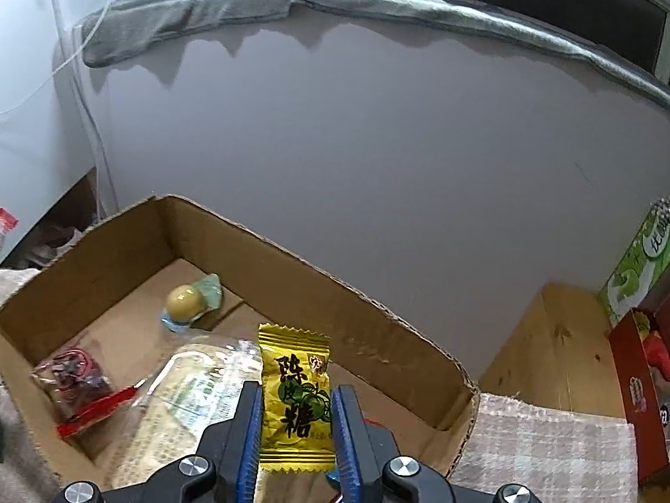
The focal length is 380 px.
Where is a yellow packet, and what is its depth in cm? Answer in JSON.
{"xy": [296, 435], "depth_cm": 11.3}
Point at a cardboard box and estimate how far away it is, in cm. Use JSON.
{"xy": [109, 286], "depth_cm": 26.5}
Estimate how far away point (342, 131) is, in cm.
53.4
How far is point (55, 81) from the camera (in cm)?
51.2
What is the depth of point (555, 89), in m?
0.373
